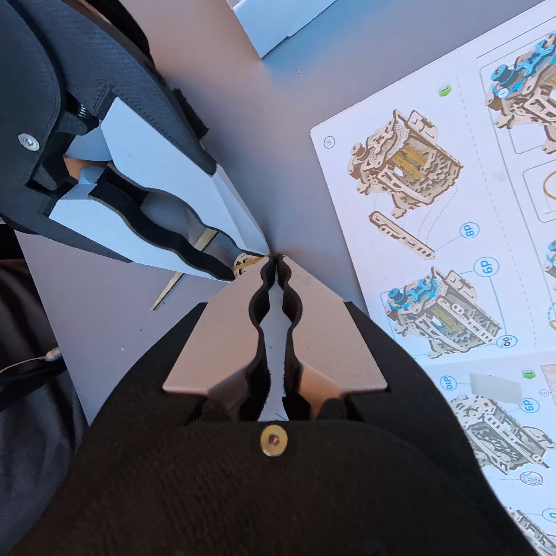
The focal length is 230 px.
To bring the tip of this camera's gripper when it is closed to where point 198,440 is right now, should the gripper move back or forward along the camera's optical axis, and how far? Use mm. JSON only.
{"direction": "back", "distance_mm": 103}

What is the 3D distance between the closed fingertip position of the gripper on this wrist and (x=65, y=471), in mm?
348

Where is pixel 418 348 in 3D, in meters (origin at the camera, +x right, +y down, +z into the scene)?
(0.082, 0.041, 0.136)

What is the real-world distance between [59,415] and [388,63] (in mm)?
426

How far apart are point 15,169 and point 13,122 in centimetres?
1.9

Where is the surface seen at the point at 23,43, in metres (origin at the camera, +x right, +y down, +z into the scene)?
(-0.075, -0.069, 0.068)

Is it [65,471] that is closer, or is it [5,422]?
[5,422]

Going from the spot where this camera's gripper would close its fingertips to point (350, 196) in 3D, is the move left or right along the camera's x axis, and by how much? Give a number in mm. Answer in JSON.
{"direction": "right", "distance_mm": 44}

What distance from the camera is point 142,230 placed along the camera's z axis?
0.123m

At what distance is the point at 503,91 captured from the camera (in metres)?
0.107

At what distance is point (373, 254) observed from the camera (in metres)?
0.137

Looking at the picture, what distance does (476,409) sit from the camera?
132 millimetres

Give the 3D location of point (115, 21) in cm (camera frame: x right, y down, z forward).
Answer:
(-7.0, -11.0, 10.0)

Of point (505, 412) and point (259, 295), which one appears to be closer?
point (259, 295)

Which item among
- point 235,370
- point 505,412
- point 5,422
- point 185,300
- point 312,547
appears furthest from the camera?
point 5,422

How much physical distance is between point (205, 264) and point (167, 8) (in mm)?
167

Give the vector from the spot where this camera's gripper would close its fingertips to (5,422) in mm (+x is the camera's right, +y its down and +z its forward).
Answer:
(-258, 152, 70)

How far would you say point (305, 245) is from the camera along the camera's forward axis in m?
0.150

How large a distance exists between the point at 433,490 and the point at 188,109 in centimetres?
15.0

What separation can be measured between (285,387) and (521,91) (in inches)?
8.16

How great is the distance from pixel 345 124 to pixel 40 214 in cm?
15.9

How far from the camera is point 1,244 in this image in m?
0.441

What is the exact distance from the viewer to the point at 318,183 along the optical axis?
0.463 feet

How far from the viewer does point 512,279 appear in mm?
115

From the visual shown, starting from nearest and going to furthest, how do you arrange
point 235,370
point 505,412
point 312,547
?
point 312,547 < point 235,370 < point 505,412

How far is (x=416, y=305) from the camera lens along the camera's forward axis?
0.433ft

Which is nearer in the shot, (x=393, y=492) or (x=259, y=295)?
(x=393, y=492)
